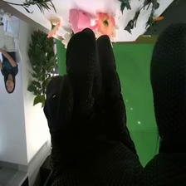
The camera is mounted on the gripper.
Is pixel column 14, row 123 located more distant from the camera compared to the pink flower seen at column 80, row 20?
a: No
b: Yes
b
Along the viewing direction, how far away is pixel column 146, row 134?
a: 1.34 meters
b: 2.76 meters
a
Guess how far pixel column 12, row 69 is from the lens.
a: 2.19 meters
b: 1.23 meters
a
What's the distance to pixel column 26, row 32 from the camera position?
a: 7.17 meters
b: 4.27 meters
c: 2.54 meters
c
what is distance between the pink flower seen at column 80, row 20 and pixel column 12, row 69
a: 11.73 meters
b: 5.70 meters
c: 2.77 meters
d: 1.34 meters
c
